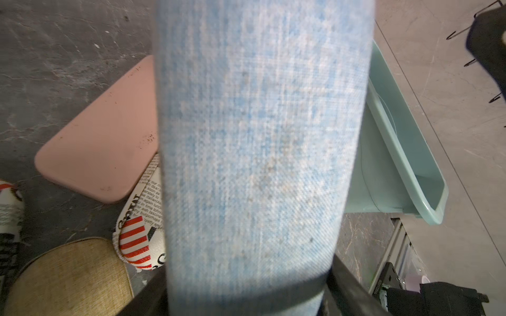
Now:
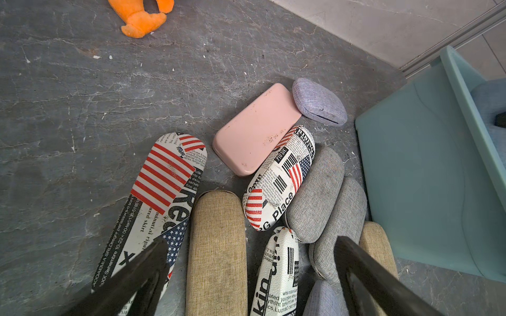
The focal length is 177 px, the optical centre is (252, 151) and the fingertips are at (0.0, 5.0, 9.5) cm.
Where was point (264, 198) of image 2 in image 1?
[149, 226]
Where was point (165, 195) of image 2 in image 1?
out of view
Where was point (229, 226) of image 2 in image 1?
[89, 297]
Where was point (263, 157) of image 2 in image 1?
[142, 167]
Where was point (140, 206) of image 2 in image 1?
out of view
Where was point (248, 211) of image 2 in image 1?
[126, 255]
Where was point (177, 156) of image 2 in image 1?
out of view
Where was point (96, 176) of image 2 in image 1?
out of view
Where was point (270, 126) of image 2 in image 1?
[145, 120]
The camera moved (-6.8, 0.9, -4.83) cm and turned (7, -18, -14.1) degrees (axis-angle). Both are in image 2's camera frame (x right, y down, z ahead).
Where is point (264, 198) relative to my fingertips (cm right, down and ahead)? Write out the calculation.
Same point in image 1: (149, 226)
Lens distortion: small
With the camera's turn undone = (149, 226) rotated by (-7, 18, 14.1) degrees = (195, 222)
Disparity in x = 195 - 264 = -69 px
Pixels from centre = 195 - 252 = -57 px
Depth = (focal length * move right - pixels from centre * move ahead) / disparity = (177 * (-6.8) - (-57) * (-4.83)) / (-69) = (-1203.6 - 275.31) / (-69) = -1478.91 / (-69) = 21.4 cm
Right of the camera: about 1.5 cm
Down from the camera: about 5.4 cm
Offset = (right, down, depth) - fingertips = (1.5, 5.4, 21.4) - (0.0, 5.0, 9.5) = (1.5, 0.4, 11.9) cm
Would the fingertips close on that exact spot? no
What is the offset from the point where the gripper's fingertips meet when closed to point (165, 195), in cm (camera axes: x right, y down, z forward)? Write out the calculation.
Same point in image 1: out of view, so can't triangulate
Depth by eye: about 17.3 cm
Right of the camera: about -8.5 cm
Down from the camera: about 4.1 cm
Offset = (right, down, depth) - fingertips = (-8.5, 4.1, 17.3) - (0.0, 5.0, 9.5) = (-8.5, -0.9, 7.8) cm
Would the fingertips close on that exact spot? no
